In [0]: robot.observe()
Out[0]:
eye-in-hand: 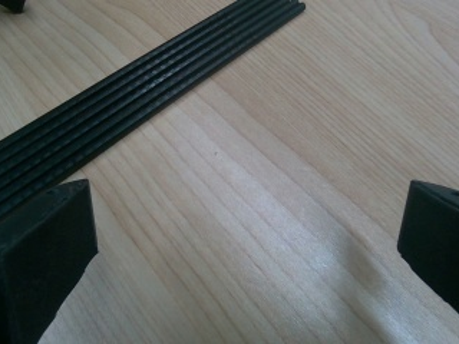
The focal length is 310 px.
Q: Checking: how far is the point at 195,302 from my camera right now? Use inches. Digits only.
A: 4.3
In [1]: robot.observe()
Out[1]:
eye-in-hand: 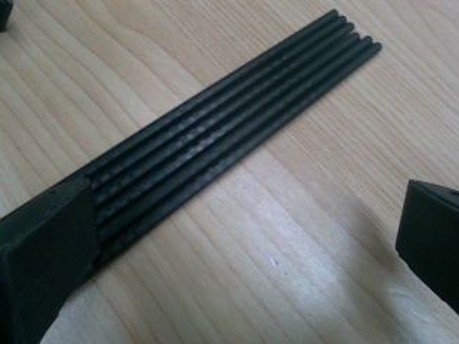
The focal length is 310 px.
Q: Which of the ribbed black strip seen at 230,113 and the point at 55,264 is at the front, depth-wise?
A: point at 55,264
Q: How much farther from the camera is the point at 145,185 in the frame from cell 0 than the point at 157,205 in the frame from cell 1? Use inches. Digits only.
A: 1.0
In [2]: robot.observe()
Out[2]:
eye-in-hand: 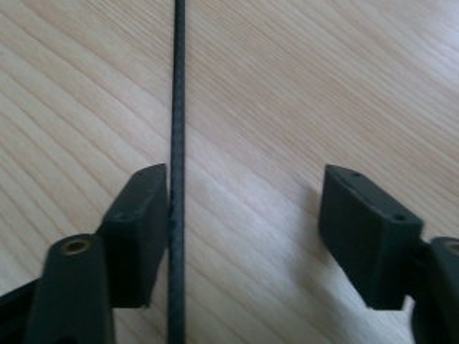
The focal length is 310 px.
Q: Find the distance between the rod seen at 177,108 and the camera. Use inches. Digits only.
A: 4.9
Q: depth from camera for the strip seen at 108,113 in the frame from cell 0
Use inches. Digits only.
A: 5.5
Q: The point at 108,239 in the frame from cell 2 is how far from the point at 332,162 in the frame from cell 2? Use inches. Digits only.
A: 3.3
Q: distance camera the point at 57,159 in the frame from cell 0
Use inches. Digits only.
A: 5.1
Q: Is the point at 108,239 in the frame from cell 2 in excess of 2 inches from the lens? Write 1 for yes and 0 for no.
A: 1
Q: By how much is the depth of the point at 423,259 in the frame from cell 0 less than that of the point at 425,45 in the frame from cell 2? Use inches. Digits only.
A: 2.3
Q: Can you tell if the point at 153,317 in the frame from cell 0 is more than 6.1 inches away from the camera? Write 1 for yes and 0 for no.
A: 0
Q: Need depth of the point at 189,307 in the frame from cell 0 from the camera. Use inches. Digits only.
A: 4.3
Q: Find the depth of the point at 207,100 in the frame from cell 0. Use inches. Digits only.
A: 5.7
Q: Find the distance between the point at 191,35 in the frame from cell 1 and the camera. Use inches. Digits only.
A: 5.3
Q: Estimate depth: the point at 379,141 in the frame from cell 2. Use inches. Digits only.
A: 4.8
